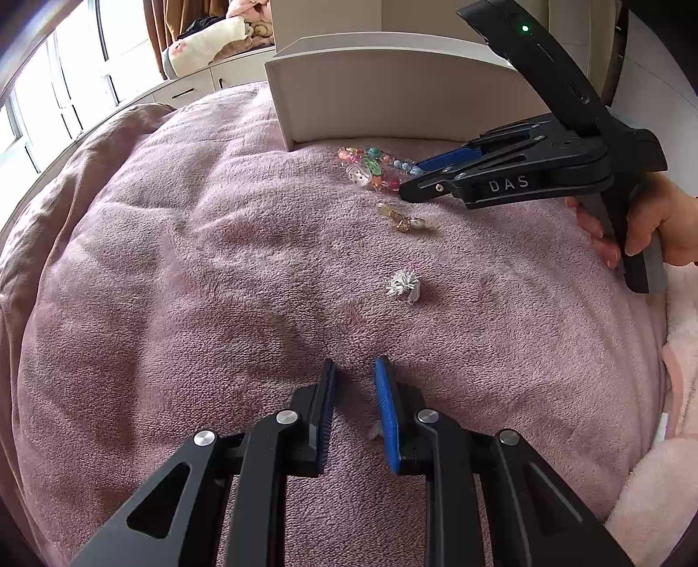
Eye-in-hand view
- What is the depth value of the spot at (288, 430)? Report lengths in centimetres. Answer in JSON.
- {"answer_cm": 7.4}
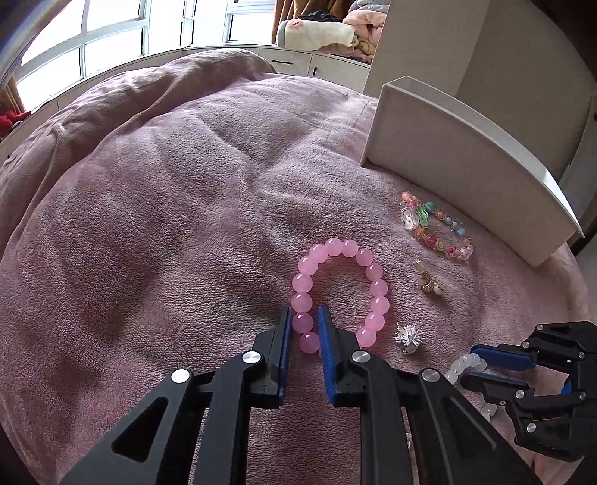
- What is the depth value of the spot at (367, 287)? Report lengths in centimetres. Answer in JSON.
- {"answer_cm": 14.2}
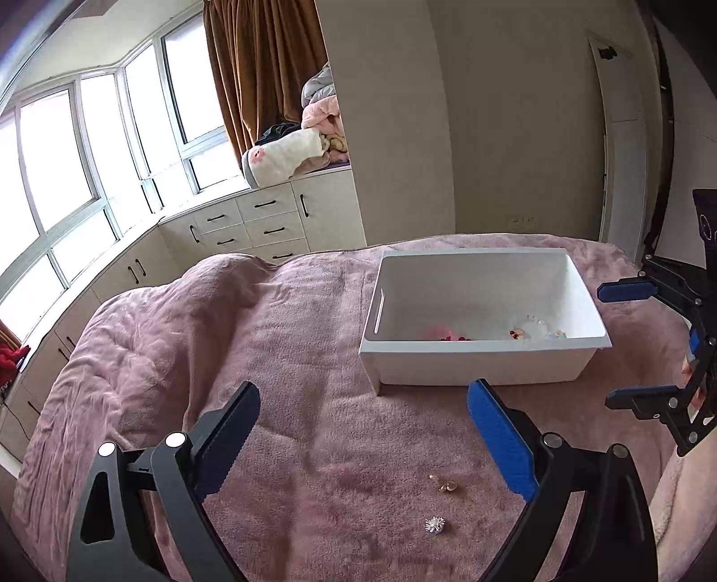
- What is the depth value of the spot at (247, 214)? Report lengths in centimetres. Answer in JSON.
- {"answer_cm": 144.4}
